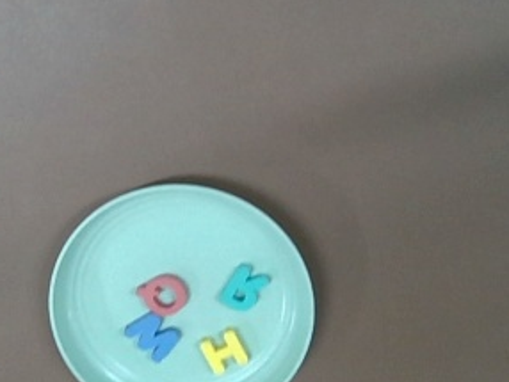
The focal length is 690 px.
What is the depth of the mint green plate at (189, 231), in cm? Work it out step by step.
True span ≈ 20.2 cm
Edges: (50, 306), (314, 306)
Span in pixels = 314 - 50 = 264 px
Depth = focal length × true span / span in pixels = 690 × 20.2 / 264 = 52.8 cm
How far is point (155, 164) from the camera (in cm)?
51.9
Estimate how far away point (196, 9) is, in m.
0.490
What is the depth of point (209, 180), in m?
0.520
